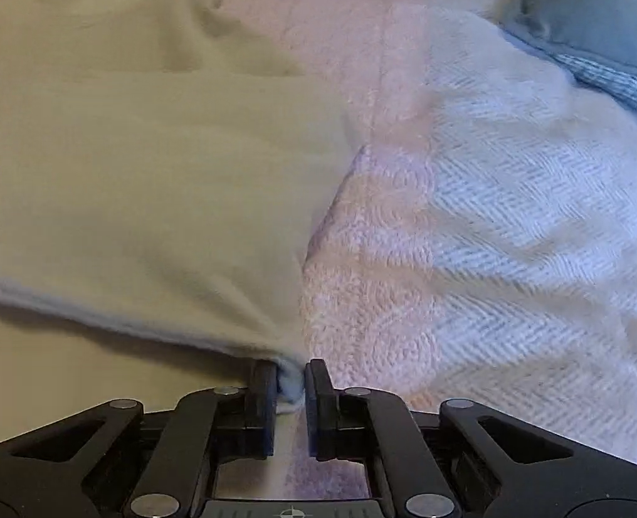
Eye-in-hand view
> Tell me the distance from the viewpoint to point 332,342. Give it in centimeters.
16.1 cm, roughly.
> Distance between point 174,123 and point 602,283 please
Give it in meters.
0.223 m
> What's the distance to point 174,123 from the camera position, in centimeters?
Point 174,123 sits about 17.6 cm away.
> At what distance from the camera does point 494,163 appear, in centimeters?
That's 24.1 cm.
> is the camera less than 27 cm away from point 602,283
yes
